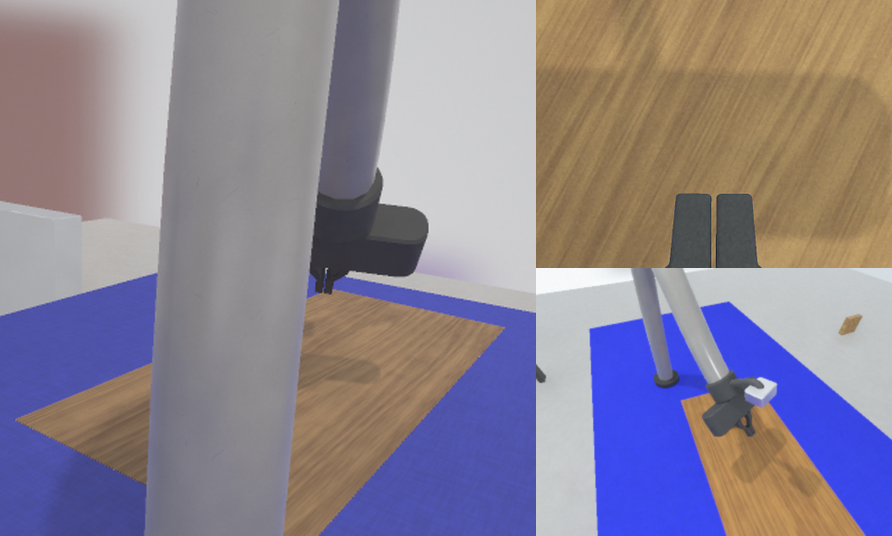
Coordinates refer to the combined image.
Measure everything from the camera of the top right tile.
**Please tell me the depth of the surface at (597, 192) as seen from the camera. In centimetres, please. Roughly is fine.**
23 cm

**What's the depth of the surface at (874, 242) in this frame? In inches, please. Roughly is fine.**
9 in

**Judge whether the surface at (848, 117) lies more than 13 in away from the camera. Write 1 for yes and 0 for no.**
0

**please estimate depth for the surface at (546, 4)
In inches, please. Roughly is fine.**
9 in

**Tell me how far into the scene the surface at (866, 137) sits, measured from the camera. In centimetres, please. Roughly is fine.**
23 cm

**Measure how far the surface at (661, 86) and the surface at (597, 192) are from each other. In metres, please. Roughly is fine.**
0.05 m

